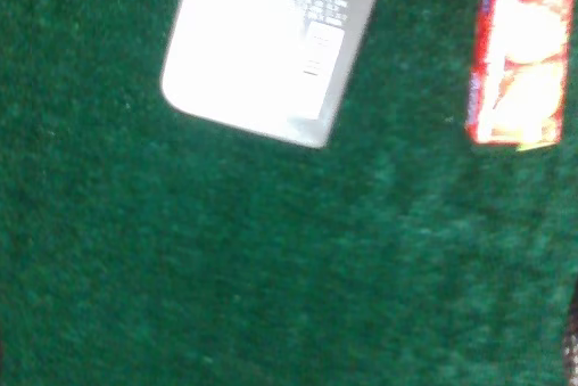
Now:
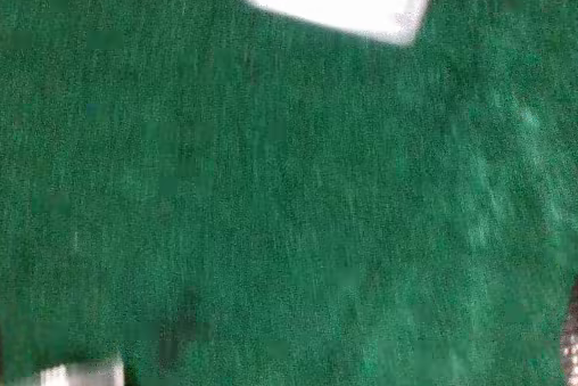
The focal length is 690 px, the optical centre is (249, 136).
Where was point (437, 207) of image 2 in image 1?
out of view
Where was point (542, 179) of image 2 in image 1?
out of view
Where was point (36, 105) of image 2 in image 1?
out of view
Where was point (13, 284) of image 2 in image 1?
out of view
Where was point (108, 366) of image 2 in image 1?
out of view
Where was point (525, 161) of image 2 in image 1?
out of view
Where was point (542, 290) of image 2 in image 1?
out of view
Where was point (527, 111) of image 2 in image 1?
out of view
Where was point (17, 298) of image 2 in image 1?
out of view
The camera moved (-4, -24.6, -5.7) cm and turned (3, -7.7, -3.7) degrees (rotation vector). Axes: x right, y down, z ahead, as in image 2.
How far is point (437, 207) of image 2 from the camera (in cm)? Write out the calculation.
In image 1: out of view, so can't triangulate
Depth ≈ 26.4 cm
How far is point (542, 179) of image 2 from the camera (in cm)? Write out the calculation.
In image 1: out of view, so can't triangulate
Depth ≈ 25.5 cm
